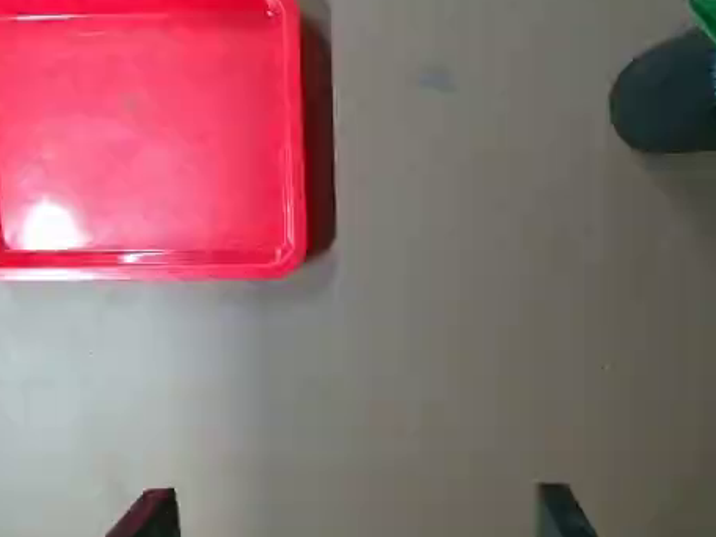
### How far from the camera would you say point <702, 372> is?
about 57.5 centimetres

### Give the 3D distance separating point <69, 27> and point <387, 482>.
about 53.1 centimetres

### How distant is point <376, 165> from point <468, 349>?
about 19.9 centimetres

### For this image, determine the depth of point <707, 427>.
about 58.3 centimetres

